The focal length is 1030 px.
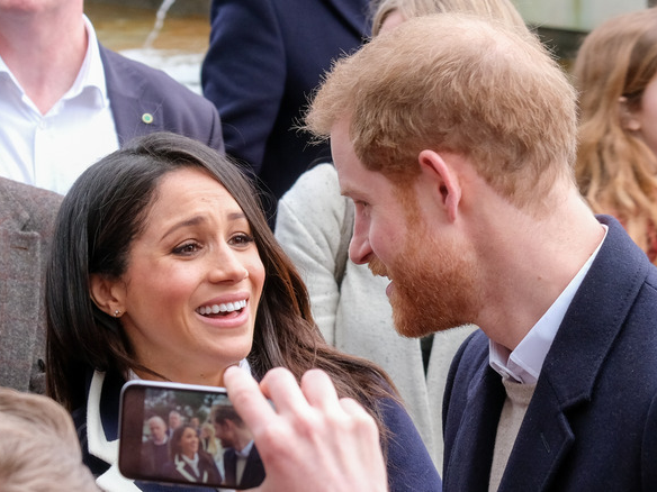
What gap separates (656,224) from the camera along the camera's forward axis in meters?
4.05

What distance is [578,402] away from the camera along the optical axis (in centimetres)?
199

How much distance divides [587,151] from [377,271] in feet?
6.80

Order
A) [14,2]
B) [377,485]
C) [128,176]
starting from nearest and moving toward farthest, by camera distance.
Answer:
[377,485] < [128,176] < [14,2]

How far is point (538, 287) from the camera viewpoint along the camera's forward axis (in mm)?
2135

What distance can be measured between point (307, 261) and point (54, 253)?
990mm

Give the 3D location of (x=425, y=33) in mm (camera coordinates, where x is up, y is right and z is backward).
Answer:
(467, 213, -2254)

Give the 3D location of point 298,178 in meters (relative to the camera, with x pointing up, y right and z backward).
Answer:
(0.27, -0.12, -4.05)

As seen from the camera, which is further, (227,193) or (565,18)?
(565,18)

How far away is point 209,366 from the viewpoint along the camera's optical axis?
9.06 ft

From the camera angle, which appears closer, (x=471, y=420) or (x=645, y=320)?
(x=645, y=320)

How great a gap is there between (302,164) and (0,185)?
146 centimetres

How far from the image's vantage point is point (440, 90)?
216 cm

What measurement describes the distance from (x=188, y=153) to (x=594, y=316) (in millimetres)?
1323

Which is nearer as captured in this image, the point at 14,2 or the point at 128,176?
the point at 128,176

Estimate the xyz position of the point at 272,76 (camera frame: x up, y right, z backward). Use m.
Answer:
(0.69, -0.23, -4.22)

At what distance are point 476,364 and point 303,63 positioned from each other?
205 centimetres

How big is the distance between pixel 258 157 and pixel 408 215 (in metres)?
2.10

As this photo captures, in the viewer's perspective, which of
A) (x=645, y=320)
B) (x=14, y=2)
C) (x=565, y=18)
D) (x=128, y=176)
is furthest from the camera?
(x=565, y=18)

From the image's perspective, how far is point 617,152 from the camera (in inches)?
166

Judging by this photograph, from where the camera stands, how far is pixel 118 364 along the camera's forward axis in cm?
277

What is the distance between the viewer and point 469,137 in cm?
216

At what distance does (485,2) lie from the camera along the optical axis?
367 centimetres
